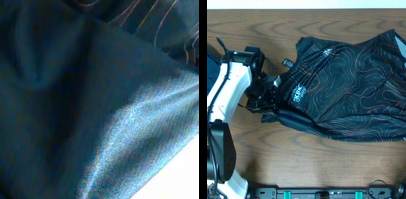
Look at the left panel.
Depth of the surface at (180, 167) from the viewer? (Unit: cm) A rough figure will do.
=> About 31 centimetres.
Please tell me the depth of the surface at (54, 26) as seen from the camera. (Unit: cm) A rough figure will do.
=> About 15 centimetres.
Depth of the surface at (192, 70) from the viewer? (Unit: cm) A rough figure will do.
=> About 22 centimetres.
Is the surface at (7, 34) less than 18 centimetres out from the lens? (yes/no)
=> Yes.
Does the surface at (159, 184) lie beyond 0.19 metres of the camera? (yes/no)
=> Yes.
